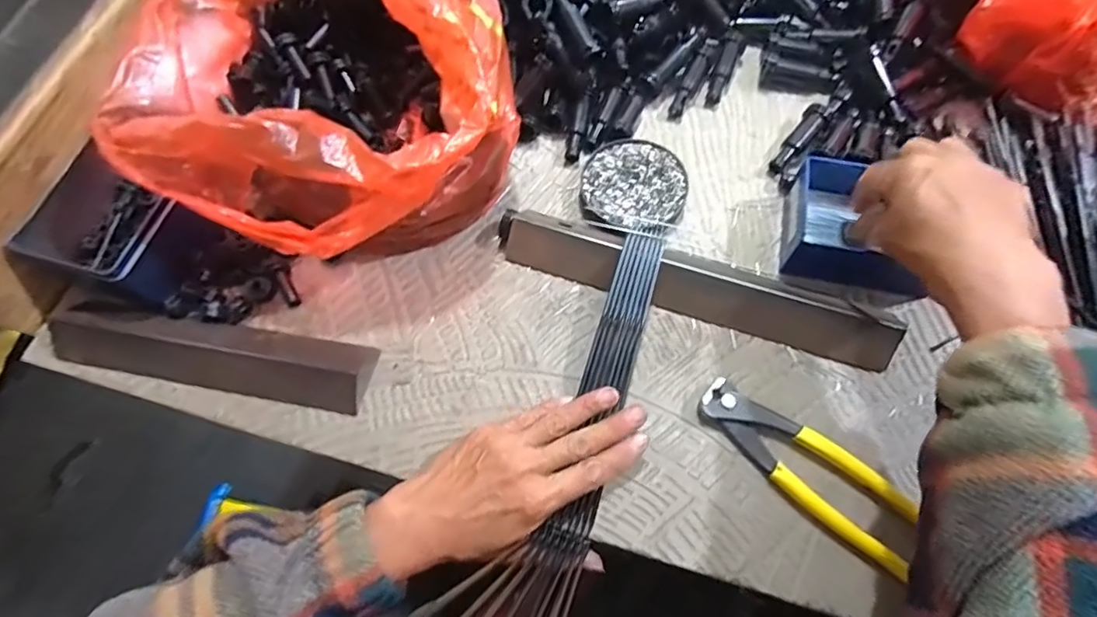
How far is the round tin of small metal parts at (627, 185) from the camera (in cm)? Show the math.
Endpoints: (579, 184), (688, 184)
Real span ≈ 8.8 cm
Span in pixels = 688 − 579 = 109 px
Focal length ≈ 540 px
Depth = focal length × real span ÷ span in pixels = 540 × 8.8 ÷ 109 = 43.6 cm
